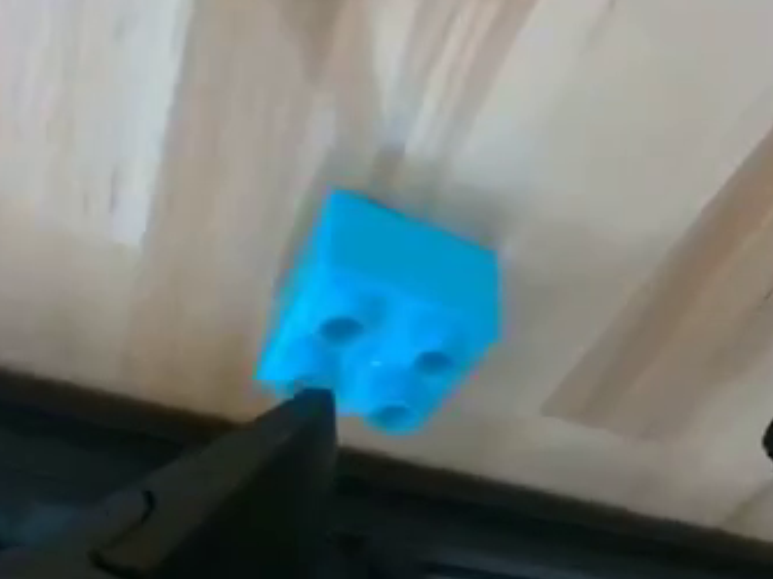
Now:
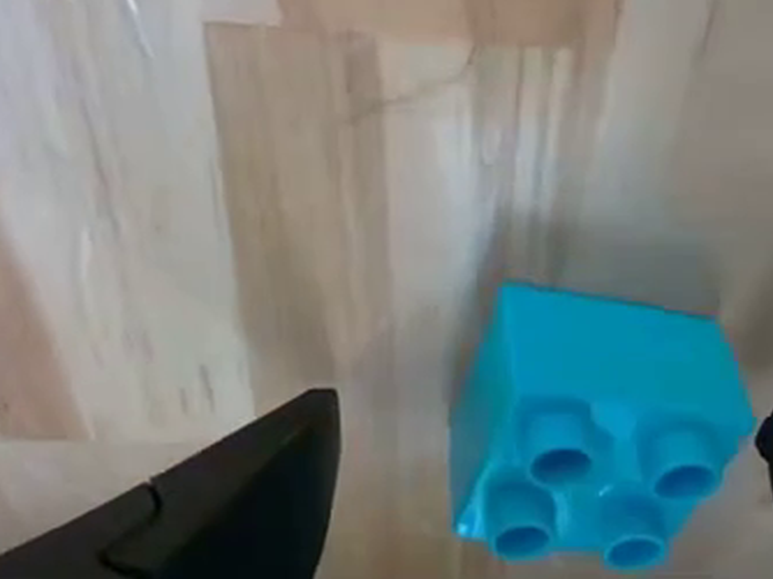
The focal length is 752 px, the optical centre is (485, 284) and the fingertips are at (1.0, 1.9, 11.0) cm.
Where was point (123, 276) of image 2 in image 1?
[70, 63]
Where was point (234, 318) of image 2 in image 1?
[158, 133]
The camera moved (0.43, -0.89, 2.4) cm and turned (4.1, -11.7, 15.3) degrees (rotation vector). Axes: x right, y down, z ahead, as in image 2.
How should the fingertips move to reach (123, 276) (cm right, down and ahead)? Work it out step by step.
In image 1: (70, 63)
Lens distortion: small
With the camera's turn undone = (70, 63) rotated by (-4.1, 11.7, -15.3) degrees = (224, 222)
Parallax in x = 224 - 123 = 101 px
Pixels from centre = 224 - 485 = -261 px
Depth = (focal length × move right - pixels from centre × move ahead) / parallax = (752 × 0.43 - (-261) × 2.4) / 101 = (323.36 - (-626.4)) / 101 = 949.76 / 101 = 9.4 cm
Right of the camera = (x - centre x) × depth / focal length = (123 - 485) × 9.4 / 752 = -4.5 cm
Down from the camera = (y - centre y) × depth / focal length = (276 - 284) × 9.4 / 752 = -0.1 cm
Offset = (right, down, depth) - fingertips = (-4.5, -0.1, 9.4) - (1.0, 1.9, 11.0) = (-5.5, -2.0, -1.6) cm
Between the fingers? no
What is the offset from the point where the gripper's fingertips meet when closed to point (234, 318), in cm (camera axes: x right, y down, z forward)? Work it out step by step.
In image 1: (158, 133)
Lens distortion: small
With the camera's turn undone = (158, 133) rotated by (-4.1, 11.7, -15.3) degrees = (309, 261)
Parallax in x = 309 - 234 = 75 px
Pixels from centre = 309 - 485 = -176 px
Depth = (focal length × move right - pixels from centre × move ahead) / parallax = (752 × 0.43 - (-176) × 2.4) / 75 = (323.36 - (-422.4)) / 75 = 745.76 / 75 = 9.9 cm
Right of the camera = (x - centre x) × depth / focal length = (234 - 485) × 9.9 / 752 = -3.3 cm
Down from the camera = (y - centre y) × depth / focal length = (318 - 284) × 9.9 / 752 = 0.4 cm
Offset = (right, down, depth) - fingertips = (-3.3, 0.4, 9.9) - (1.0, 1.9, 11.0) = (-4.3, -1.5, -1.1) cm
Between the fingers? maybe
